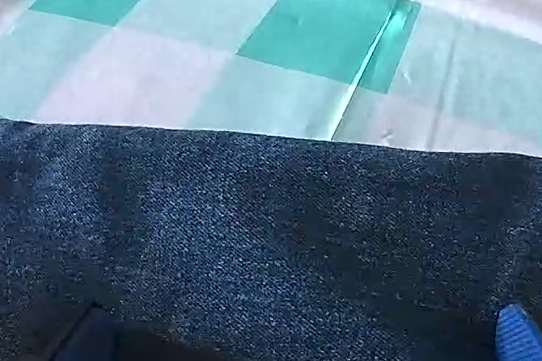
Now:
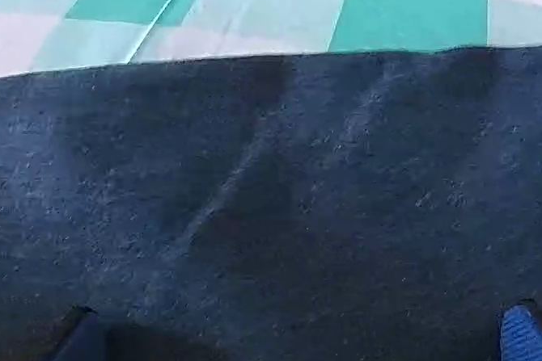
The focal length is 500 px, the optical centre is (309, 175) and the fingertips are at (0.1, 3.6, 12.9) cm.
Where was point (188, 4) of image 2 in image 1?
[391, 67]
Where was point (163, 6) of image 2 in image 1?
[362, 63]
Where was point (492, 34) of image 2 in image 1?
out of view
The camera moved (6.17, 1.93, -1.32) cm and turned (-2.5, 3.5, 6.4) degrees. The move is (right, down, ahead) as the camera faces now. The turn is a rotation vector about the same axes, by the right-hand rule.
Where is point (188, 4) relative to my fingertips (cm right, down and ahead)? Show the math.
In image 1: (391, 67)
Lens distortion: significant, but it mostly cancels in the depth
Without the rotation = (391, 67) rotated by (2.5, -3.5, -6.4) degrees = (347, 38)
Disparity in x = 347 − 188 = 159 px
Pixels from centre = 347 − 309 = 38 px
Depth = (focal length × move right − pixels from centre × move ahead) ÷ disparity = (500 × 6.17 − 38 × (-1.32)) ÷ 159 = (3085 − (-50.16)) ÷ 159 = 3135.16 ÷ 159 = 19.7 cm
Right of the camera ≈ -5.1 cm
Down from the camera ≈ -7.2 cm
From the fingertips = (right, down, depth) − fingertips = (-5.1, -7.2, 19.7) − (0.1, 3.6, 12.9) = (-5.2, -10.8, 6.8) cm
Is that point where the fingertips would close? no
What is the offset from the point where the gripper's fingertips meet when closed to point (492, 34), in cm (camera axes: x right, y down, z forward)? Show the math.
In image 1: out of view, so can't triangulate
Estimated depth ≈ 17.8 cm
Right of the camera ≈ 7.0 cm
Down from the camera ≈ -5.4 cm
From the fingertips = (right, down, depth) − fingertips = (7.0, -5.4, 17.8) − (0.1, 3.6, 12.9) = (6.9, -9.0, 4.9) cm
Is that point where the fingertips would close? no
